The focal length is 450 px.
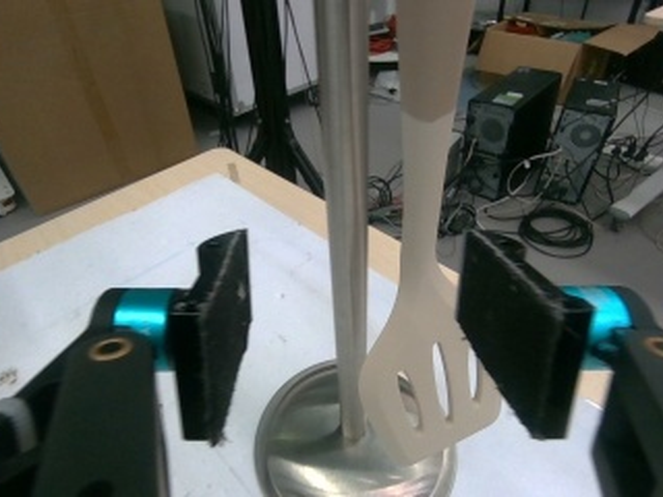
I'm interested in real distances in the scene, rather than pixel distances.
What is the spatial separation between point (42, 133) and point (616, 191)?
212.5 cm

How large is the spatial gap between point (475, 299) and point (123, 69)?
1918 millimetres

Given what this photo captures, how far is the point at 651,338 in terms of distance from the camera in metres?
0.067

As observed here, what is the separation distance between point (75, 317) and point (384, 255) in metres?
0.332

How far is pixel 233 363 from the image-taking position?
0.086 meters

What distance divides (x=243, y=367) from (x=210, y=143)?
190.2cm

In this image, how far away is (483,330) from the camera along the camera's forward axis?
0.095m

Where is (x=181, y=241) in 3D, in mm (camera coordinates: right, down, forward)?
(-184, -9, 541)

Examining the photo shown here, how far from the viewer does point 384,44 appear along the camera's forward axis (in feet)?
8.898

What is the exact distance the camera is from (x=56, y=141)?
1.673 metres

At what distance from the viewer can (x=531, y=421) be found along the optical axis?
79 millimetres

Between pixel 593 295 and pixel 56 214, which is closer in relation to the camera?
pixel 593 295

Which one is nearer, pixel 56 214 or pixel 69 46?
pixel 69 46

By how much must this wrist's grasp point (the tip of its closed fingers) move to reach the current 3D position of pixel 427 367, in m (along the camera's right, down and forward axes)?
(0.040, 0.047, 0.090)

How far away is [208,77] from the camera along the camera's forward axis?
82.66 inches

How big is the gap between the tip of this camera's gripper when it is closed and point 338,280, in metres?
0.110

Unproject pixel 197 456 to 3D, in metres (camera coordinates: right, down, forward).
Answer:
(-0.101, 0.157, 0.333)

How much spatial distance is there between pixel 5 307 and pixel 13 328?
0.039 m

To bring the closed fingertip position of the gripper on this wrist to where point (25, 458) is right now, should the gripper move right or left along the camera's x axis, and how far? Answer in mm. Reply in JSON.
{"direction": "left", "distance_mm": 41}

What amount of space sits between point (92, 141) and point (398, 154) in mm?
1286

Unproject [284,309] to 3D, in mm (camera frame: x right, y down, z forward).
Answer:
(-47, 61, 445)

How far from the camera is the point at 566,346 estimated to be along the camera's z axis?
0.232ft

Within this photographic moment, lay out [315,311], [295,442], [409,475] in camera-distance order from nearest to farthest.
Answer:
[409,475]
[295,442]
[315,311]

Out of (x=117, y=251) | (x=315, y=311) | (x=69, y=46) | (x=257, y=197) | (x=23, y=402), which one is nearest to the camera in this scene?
(x=23, y=402)

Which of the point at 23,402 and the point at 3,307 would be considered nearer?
the point at 23,402

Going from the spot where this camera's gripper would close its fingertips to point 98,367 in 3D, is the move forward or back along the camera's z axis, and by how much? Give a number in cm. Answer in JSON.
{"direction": "back", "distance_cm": 5.3}

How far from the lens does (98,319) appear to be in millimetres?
73
